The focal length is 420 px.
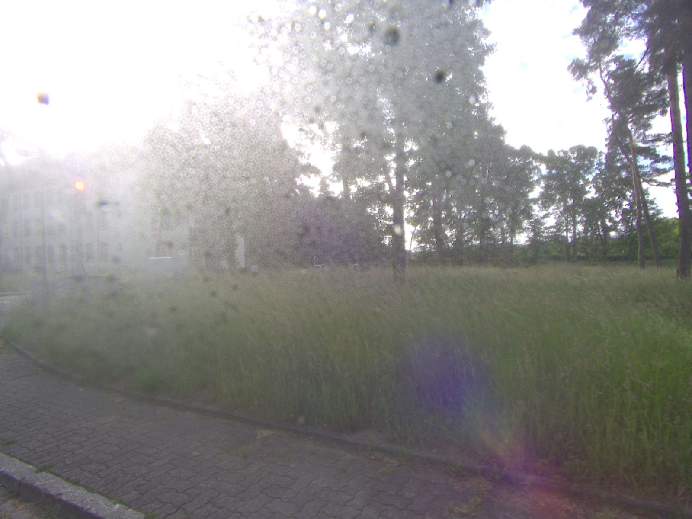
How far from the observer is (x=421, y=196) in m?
20.3

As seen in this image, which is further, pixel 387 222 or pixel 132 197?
pixel 132 197

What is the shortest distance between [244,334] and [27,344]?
4650mm

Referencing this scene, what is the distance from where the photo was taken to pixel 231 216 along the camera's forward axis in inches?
1034

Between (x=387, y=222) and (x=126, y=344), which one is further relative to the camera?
(x=387, y=222)

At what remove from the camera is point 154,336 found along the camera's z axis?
5.58 meters

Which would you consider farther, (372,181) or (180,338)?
(372,181)

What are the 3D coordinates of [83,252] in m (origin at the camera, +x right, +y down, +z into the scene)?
(-31.68, -0.81, 52.90)

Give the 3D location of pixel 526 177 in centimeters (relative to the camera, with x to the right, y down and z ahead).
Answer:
(1924, -845, 4452)

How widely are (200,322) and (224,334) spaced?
0.35 m

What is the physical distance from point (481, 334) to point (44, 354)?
21.0ft

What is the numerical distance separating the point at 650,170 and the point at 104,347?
176 feet

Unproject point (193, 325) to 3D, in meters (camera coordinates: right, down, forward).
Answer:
(-1.93, 0.81, 5.46)

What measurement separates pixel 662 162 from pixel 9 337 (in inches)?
2164

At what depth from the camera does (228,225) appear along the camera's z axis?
25833mm

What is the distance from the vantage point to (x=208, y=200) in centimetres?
1733

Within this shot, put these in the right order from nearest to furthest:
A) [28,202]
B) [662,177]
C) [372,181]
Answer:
[372,181], [662,177], [28,202]

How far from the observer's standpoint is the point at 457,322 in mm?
3778

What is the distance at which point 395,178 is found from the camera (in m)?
21.5

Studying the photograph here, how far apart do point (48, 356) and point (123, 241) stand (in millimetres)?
47022

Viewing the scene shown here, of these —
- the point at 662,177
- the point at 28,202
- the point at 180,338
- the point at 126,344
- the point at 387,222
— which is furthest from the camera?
the point at 28,202

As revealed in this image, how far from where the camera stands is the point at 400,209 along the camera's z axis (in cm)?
1957

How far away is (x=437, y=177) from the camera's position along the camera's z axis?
1872 centimetres
